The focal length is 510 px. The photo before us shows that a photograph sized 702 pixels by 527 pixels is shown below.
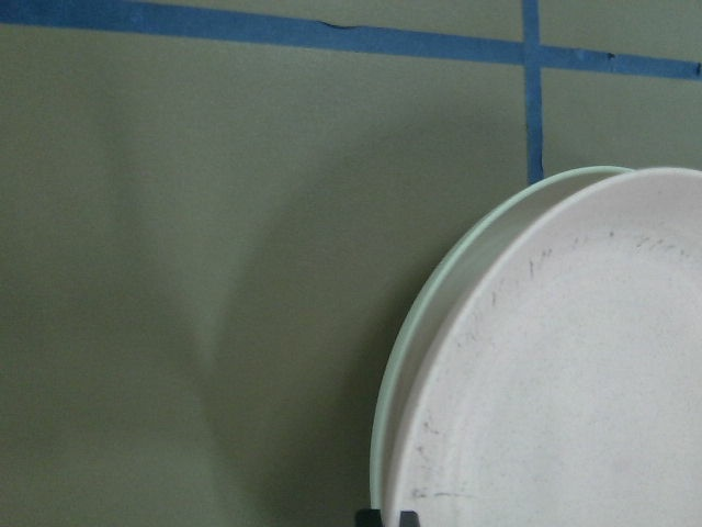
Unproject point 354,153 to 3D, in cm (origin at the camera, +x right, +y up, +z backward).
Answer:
(0.1, 4.3, -19.2)

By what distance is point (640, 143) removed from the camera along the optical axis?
257 millimetres

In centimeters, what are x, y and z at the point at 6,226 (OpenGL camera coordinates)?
(-10.1, 1.2, -14.8)

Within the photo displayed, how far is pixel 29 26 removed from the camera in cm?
14.7

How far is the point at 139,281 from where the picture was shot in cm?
16.3

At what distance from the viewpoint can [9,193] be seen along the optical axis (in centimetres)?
14.8

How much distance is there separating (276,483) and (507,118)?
0.18 m

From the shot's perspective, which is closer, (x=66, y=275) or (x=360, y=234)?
(x=66, y=275)

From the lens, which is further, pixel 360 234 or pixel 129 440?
pixel 360 234

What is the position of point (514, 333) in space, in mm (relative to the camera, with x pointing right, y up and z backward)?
(62, -25, -194)

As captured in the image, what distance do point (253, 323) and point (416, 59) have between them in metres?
0.12

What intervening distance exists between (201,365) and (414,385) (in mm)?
72

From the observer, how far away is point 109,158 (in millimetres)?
158

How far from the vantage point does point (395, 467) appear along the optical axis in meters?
0.15

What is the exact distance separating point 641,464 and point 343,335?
14.5cm

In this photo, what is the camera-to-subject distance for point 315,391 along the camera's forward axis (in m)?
0.19

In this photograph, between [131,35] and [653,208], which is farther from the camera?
[653,208]

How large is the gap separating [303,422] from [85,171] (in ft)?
0.37

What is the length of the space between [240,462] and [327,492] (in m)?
0.04

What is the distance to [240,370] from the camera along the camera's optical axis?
179mm

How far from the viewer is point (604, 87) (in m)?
0.24

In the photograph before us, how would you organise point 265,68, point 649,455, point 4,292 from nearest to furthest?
point 4,292, point 265,68, point 649,455

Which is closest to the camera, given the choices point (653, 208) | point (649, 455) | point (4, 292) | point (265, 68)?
point (4, 292)
